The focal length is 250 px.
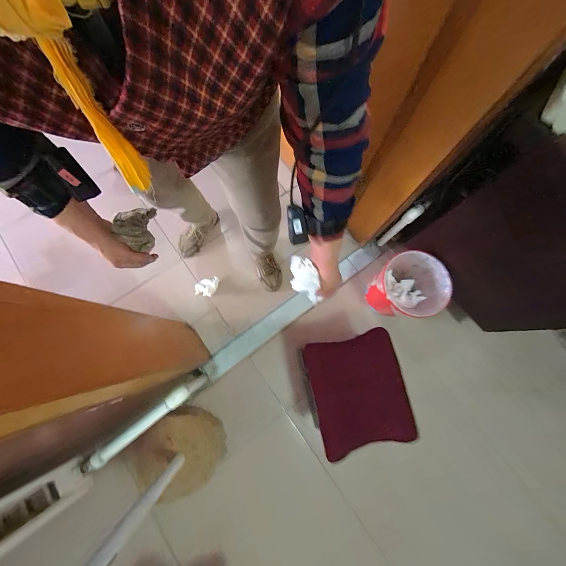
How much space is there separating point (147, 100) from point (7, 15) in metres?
0.111

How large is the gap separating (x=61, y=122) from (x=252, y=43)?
0.636ft

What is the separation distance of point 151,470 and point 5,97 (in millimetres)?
1032

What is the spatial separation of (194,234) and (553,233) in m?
1.182

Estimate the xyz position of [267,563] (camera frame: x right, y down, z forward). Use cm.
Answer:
(-6.3, 116.8, 103.7)

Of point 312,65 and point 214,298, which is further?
point 214,298

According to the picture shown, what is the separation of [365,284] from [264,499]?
44.44 inches

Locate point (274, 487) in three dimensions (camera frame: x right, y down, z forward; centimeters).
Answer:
(-4.4, 100.4, 122.2)

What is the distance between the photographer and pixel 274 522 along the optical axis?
1129 mm

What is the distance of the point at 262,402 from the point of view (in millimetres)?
1037

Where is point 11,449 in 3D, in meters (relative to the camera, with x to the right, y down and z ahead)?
(-0.652, 0.399, 0.597)

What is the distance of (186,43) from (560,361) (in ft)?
6.100

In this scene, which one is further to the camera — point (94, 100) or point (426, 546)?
point (426, 546)

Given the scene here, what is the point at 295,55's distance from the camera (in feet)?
0.729

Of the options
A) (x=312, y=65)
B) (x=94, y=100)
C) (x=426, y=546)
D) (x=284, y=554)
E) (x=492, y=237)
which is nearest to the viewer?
(x=94, y=100)

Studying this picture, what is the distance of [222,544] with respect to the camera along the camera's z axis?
41.33 inches

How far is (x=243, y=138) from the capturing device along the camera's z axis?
1.525ft

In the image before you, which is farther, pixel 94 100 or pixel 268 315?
pixel 268 315

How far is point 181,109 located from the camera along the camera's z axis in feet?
0.725

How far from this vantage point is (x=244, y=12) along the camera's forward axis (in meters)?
0.165

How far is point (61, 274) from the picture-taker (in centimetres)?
113.0

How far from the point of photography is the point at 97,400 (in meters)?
0.457

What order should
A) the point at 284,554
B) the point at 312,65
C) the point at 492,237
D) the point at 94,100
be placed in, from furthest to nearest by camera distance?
the point at 284,554 → the point at 492,237 → the point at 312,65 → the point at 94,100
